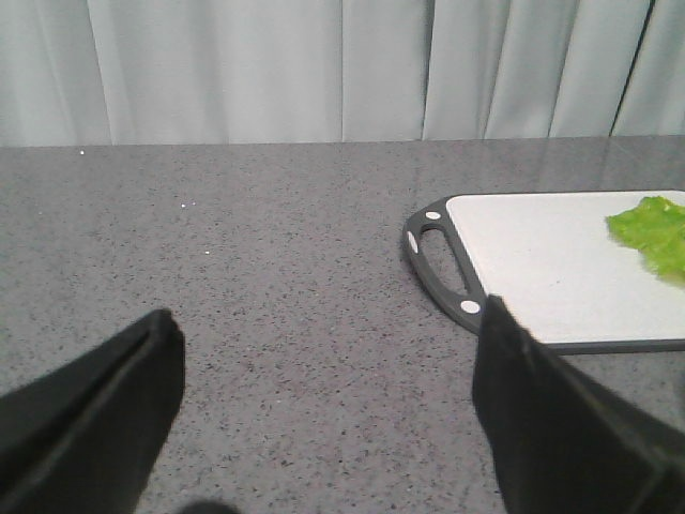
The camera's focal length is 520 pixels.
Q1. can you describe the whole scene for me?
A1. a speckled grey counter fills most of the view, with a pale curtain-like backdrop behind it. on the right there's a white cutting board with a dark grey edge and handle, and a bright green leafy piece lies on its right side. two dark, out-of-focus gripper fingers poke in from the lower left and lower right, and the rest of the counter is mostly empty.

Q2. How far is pixel column 550, row 244 from me, looking through this camera? Roughly is fine. Write numbers in words.
A2. five hundred six millimetres

Q3. What's the spatial distance between pixel column 65, row 489 and the handle seen at column 441, row 257? Roughly is fine. Write numbers in words.
A3. four hundred forty-five millimetres

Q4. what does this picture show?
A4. a speckled grey countertop with a white cutting board that has a dark handle and some leafy green stuff on it, seen between two blurry dark gripper fingers.

Q5. Tell me the distance from the camera to pixel column 65, row 489. Roughly is fine. Write numbers in words.
A5. seventy-one millimetres

Q6. whats closer to the camera pixel column 394, row 95 or the handle seen at column 441, row 257
A6. the handle seen at column 441, row 257

